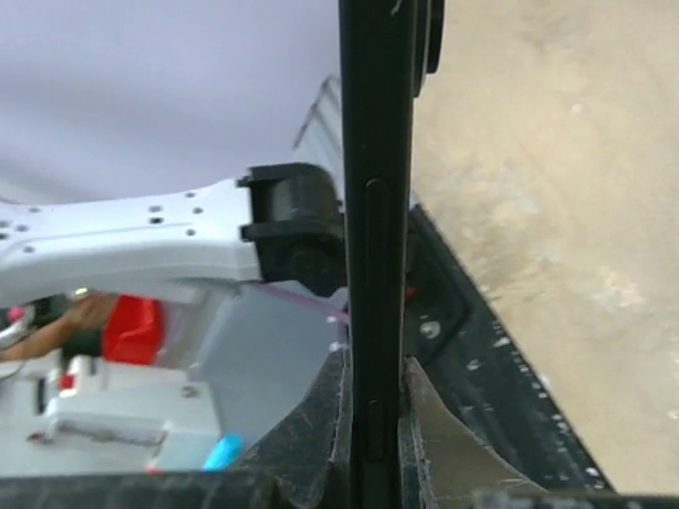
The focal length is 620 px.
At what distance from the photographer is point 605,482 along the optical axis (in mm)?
338

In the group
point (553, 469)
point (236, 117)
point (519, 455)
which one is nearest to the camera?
point (553, 469)

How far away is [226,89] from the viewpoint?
2.356ft

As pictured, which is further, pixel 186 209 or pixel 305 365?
pixel 305 365

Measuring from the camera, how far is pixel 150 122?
2.354 ft

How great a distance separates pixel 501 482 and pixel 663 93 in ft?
1.18

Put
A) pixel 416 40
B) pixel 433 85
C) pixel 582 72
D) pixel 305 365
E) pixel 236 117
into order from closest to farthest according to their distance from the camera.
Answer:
pixel 416 40 → pixel 582 72 → pixel 433 85 → pixel 305 365 → pixel 236 117

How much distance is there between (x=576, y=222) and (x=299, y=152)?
0.45 metres

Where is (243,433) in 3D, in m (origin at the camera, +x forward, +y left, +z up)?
(0.756, 0.116, -0.220)

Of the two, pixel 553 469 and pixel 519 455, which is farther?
pixel 519 455

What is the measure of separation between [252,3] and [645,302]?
0.51 meters

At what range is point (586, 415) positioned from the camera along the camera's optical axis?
36.0cm

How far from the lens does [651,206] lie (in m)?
0.35

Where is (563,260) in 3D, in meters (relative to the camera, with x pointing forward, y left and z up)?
(0.399, -0.148, -0.004)

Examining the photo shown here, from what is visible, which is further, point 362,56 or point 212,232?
point 212,232

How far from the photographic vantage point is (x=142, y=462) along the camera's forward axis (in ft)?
2.66

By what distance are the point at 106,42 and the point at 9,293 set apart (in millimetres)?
318

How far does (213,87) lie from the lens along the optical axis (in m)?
0.71

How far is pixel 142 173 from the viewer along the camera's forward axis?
0.75 meters

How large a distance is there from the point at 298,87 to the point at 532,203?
39.0 centimetres

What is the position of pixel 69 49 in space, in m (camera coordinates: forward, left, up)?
(0.646, 0.267, 0.203)

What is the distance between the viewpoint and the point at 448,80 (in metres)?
0.55

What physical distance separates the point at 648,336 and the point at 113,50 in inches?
22.63
